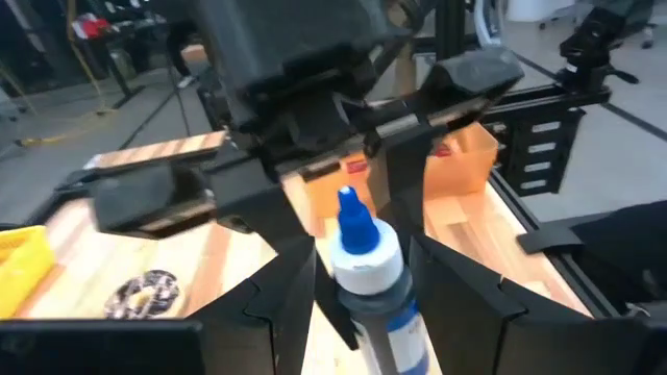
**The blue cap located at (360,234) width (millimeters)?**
11

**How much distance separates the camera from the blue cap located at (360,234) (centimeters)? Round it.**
11

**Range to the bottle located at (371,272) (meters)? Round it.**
0.12

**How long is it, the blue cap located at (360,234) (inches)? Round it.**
1

